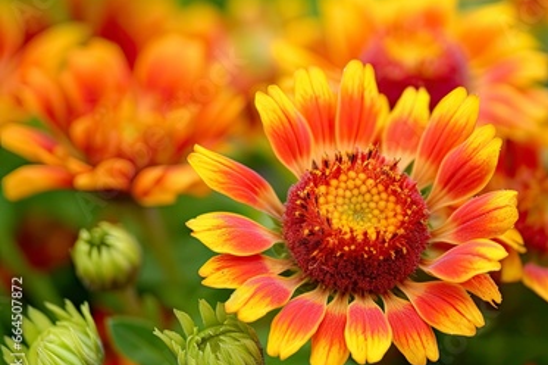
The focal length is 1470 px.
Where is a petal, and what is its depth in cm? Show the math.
Pixel: (444, 133)
Edges: (416, 181), (466, 90)
Apparent size = √((466 - 416)² + (181 - 90)²) = 104 px
Real size ≈ 2.2 cm
Depth = focal length · real size / apparent size = 1470 · 2.2 / 104 = 31.1 cm
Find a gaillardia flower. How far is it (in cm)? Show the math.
Pixel: (362, 222)
Edges: (206, 284), (497, 158)
Apparent size = √((497 - 206)² + (284 - 158)²) = 317 px
Real size ≈ 6.7 cm
Depth = focal length · real size / apparent size = 1470 · 6.7 / 317 = 31.1 cm
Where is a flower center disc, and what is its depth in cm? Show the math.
Pixel: (356, 224)
Edges: (290, 192), (419, 253)
Apparent size = √((419 - 290)² + (253 - 192)²) = 143 px
Real size ≈ 3.1 cm
Depth = focal length · real size / apparent size = 1470 · 3.1 / 143 = 31.9 cm
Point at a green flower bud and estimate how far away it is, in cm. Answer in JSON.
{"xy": [216, 353], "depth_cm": 29.2}
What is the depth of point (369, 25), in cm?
39.0
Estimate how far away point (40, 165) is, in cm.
35.0
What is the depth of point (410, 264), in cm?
31.3
